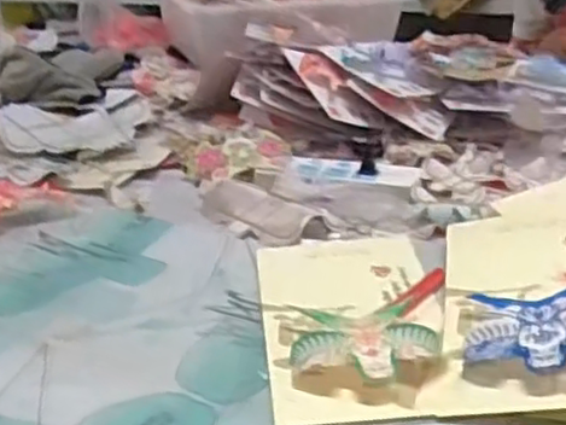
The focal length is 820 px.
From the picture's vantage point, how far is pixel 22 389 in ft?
2.37

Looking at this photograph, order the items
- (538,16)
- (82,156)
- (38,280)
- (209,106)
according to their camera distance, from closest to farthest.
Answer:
(38,280)
(82,156)
(209,106)
(538,16)

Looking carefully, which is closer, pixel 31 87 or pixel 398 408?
pixel 398 408

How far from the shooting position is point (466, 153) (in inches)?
43.67

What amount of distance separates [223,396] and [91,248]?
1.222 ft

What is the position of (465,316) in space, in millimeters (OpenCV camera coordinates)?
(172, 98, 771)

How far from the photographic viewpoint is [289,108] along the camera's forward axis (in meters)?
1.24

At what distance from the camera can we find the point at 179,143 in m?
1.27

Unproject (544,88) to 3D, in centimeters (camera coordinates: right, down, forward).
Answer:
(40.4, -19.1, 126.5)

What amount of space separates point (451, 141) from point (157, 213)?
0.42 meters

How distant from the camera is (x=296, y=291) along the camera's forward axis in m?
0.85

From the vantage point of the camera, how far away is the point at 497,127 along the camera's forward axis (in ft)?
3.97

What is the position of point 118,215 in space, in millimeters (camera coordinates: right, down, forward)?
(-210, 4, 1058)

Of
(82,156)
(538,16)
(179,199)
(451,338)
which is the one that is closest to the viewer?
(451,338)

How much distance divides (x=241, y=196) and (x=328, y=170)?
0.405 ft

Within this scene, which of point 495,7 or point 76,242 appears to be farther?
point 495,7

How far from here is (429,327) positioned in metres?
0.75

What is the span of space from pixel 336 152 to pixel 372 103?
0.288 feet

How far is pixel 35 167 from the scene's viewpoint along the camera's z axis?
3.983ft

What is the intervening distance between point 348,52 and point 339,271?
45.4 cm

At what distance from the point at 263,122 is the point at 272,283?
1.477 ft

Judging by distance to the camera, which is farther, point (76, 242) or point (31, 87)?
point (31, 87)

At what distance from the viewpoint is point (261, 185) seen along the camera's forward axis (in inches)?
42.92
